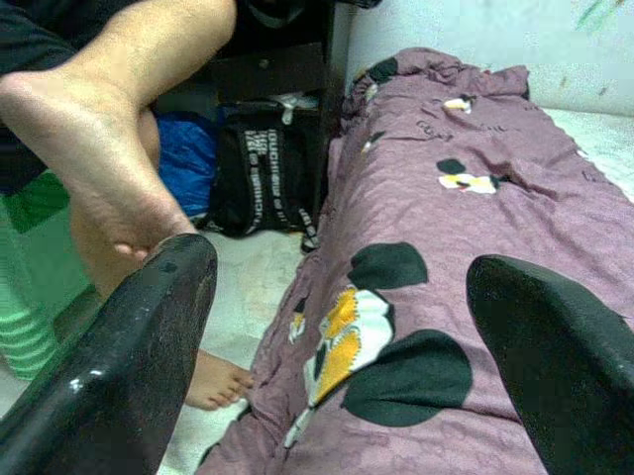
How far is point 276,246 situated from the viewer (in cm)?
117.0

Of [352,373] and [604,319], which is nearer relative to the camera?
[604,319]

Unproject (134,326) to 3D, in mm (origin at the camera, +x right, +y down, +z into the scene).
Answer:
(-28, 14, 62)

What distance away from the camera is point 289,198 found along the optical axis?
116.4cm

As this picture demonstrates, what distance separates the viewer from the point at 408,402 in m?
0.286

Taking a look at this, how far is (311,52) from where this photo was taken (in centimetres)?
95.6

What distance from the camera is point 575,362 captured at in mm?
63

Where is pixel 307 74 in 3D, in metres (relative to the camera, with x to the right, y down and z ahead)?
(-0.029, -0.398, 0.990)

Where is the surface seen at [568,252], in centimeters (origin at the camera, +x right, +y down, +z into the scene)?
(29.5, 2.0, 47.6)

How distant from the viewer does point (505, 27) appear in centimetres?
119.7

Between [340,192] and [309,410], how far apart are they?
756mm

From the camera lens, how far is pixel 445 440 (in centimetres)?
25.1

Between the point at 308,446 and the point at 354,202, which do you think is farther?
the point at 354,202

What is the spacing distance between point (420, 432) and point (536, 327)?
218mm

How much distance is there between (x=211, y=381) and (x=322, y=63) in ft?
2.470

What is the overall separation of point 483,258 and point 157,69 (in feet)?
1.772

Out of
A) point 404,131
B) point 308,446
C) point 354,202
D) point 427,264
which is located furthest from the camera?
point 404,131

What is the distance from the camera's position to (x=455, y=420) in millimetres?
265

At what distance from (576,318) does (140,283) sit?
0.074 m

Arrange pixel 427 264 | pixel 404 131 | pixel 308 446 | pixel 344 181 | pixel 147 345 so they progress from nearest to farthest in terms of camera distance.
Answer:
pixel 147 345, pixel 308 446, pixel 427 264, pixel 404 131, pixel 344 181

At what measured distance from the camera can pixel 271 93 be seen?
3.343 ft

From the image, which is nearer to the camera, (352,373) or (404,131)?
(352,373)

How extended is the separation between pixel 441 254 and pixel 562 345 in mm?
402
